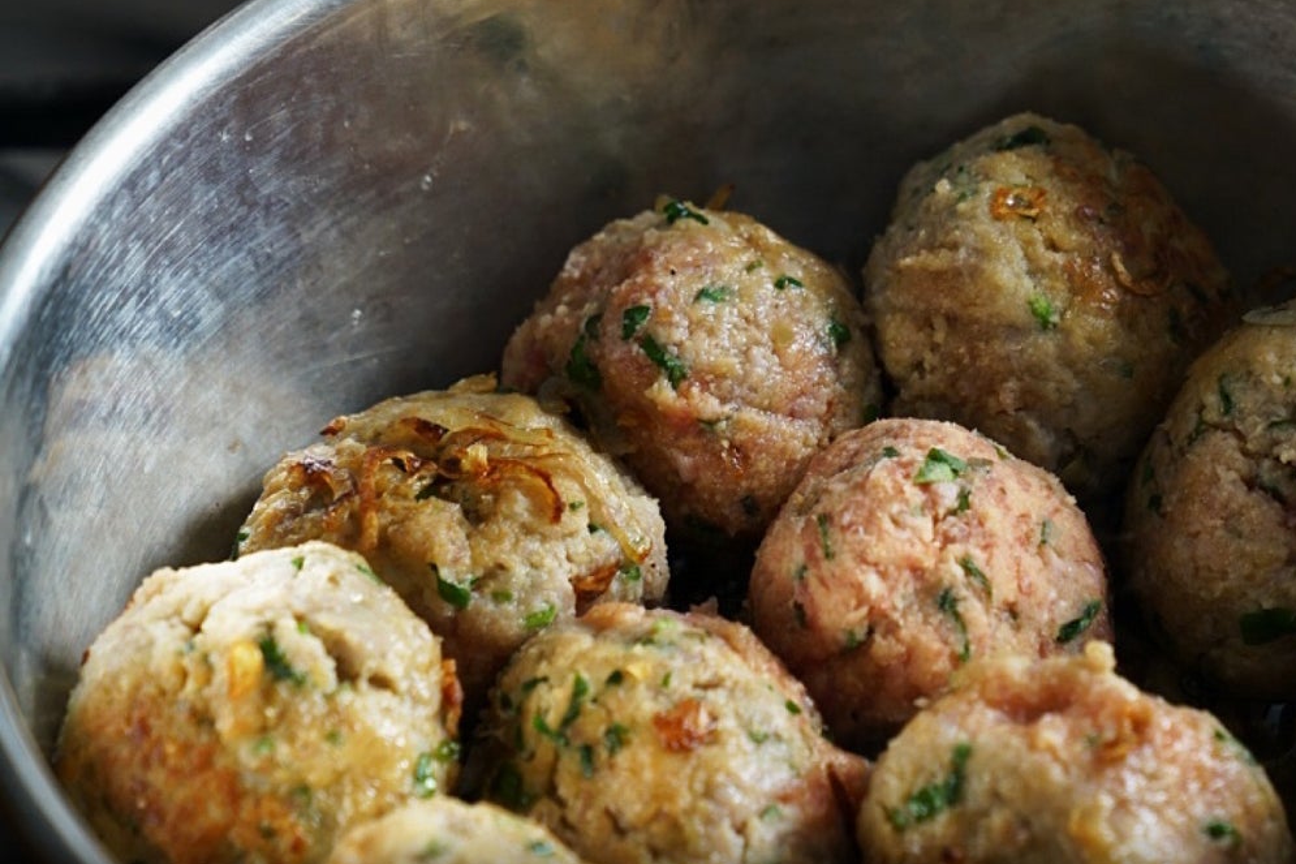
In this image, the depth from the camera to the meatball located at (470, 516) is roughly 40.4 centimeters.
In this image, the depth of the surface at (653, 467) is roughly 42.2 centimeters.
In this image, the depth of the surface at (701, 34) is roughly 44.7 centimeters.
